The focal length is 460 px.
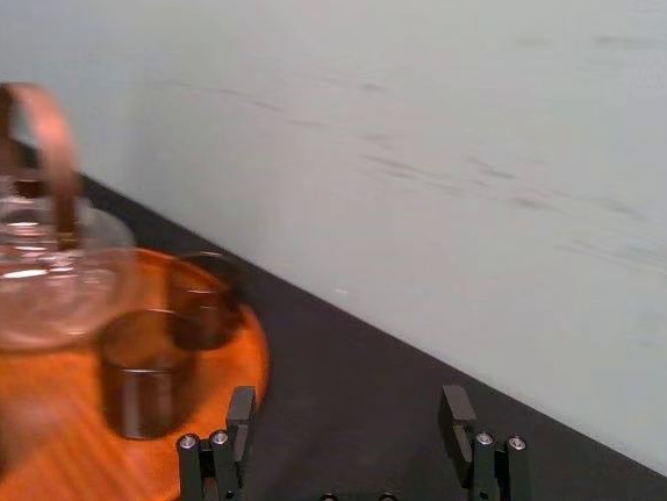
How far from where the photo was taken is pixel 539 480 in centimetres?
33.2

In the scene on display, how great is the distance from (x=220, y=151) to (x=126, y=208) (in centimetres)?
18.1

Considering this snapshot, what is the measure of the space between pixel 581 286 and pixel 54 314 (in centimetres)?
40.8

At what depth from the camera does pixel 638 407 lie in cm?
37.1

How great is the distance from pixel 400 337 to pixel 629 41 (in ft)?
1.039

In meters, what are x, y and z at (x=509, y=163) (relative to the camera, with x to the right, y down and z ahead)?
(0.145, -0.072, 0.377)

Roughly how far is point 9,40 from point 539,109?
0.823 metres

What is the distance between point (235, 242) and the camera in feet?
1.900

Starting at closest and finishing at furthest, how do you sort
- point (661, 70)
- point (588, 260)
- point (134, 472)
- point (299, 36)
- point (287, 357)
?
point (134, 472)
point (661, 70)
point (588, 260)
point (287, 357)
point (299, 36)

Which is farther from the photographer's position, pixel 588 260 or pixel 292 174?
pixel 292 174

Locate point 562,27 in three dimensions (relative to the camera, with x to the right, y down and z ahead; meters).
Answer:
(0.166, -0.162, 0.334)

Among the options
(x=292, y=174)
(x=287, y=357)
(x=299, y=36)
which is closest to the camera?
(x=287, y=357)

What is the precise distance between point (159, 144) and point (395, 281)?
1.221 ft

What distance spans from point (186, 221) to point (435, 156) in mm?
361

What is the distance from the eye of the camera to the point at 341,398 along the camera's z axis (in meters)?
0.373

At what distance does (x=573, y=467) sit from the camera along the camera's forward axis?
0.350 m

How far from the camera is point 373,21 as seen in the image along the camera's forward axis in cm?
40.8

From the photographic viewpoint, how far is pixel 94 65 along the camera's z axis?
0.644 m

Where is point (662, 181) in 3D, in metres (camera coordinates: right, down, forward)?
(0.235, -0.049, 0.325)

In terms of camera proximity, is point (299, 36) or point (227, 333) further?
point (299, 36)

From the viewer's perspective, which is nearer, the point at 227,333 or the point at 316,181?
the point at 227,333

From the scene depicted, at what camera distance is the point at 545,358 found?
40.2 cm

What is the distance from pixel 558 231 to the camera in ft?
1.216
